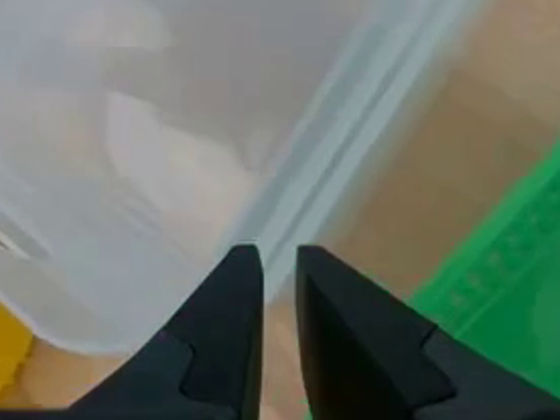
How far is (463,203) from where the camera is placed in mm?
221

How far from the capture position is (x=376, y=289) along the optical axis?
0.090 meters

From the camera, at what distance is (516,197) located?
149 millimetres

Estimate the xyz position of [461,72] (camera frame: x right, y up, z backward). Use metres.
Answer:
(0.061, 0.047, -0.226)

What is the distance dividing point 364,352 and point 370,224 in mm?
157

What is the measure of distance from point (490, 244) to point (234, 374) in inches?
3.92

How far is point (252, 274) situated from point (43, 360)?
369 millimetres

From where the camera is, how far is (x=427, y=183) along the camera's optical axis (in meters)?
0.226

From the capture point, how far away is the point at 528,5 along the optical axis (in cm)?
22.2

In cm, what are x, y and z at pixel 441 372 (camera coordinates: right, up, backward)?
(1.6, -1.6, -6.8)

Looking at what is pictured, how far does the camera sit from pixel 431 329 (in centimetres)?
7.7

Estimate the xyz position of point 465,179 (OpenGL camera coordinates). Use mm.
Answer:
(60, 10, -222)

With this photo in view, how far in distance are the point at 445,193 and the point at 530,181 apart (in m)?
0.075

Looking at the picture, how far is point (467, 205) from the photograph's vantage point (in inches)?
8.70

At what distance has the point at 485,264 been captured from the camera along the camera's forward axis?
16.2cm

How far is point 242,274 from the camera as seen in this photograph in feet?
0.305
